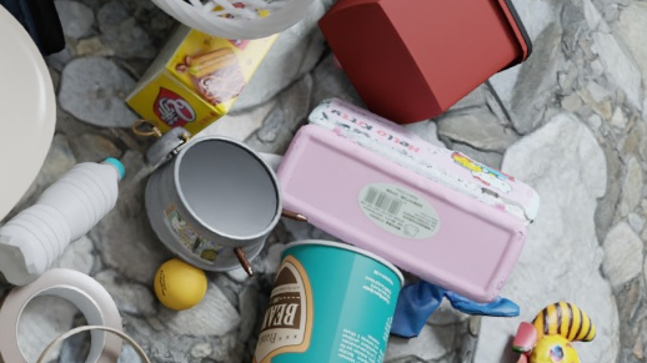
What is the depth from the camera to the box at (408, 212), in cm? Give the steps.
Opposite edges: (287, 148), (519, 254)
True size parallel to the image plane ≈ 20.9 cm
Size in the image = sqrt((519 - 287)^2 + (254 - 148)^2) = 255 px
Focal length ≈ 1150 px
Depth = focal length * true size / size in the image = 1150 * 20.9 / 255 = 94.3 cm
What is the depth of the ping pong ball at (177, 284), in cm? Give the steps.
Opposite edges: (152, 284), (208, 284)
True size parallel to the image plane ≈ 4.2 cm
Size in the image = 208 - 152 = 56 px
Depth = focal length * true size / size in the image = 1150 * 4.2 / 56 = 86.2 cm
